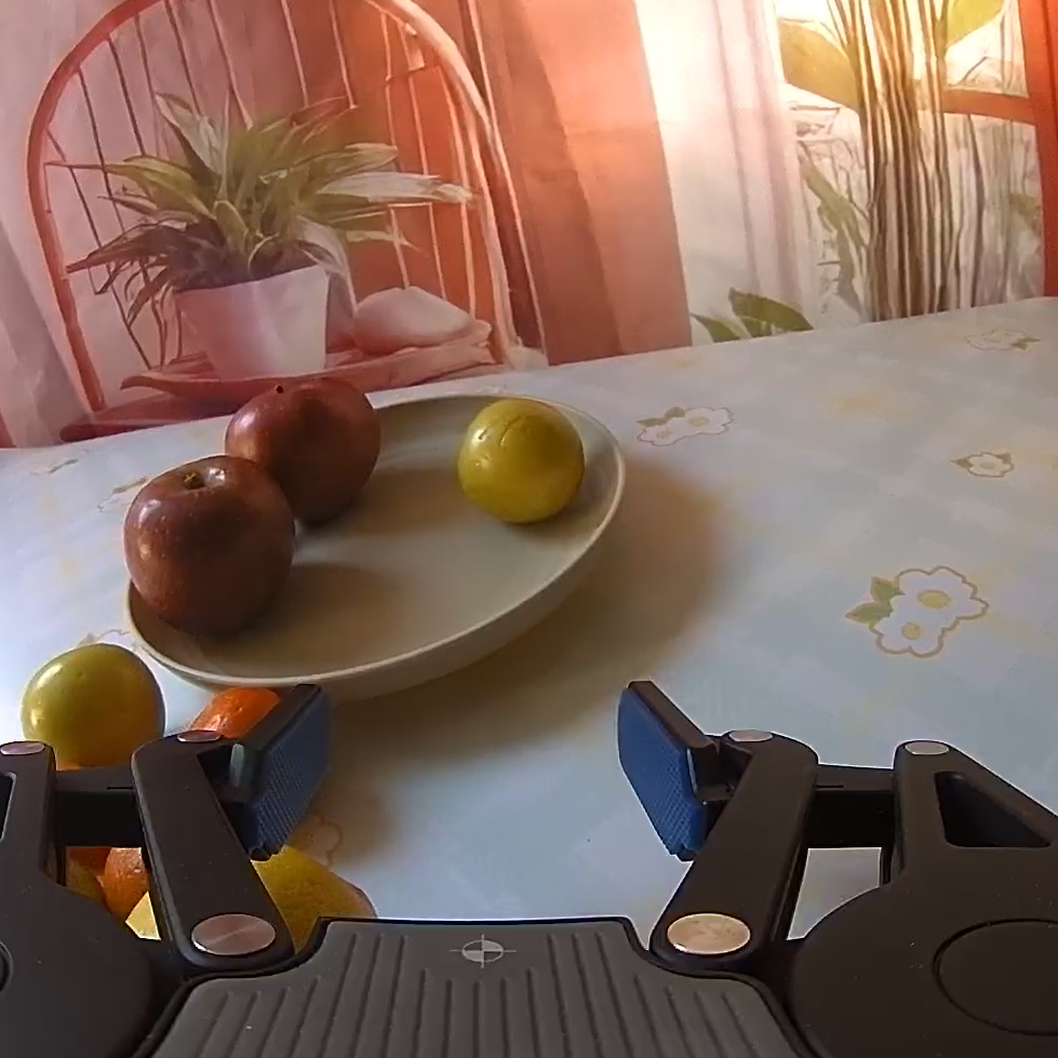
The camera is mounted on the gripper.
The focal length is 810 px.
How wide is the yellow fruit, so I know how far to open the claw? I need it in centimeters. Return JSON.
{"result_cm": 4.8}

Please report the distance between the lens and the yellow fruit. I need it in centimeters. Return JSON.
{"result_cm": 29.5}

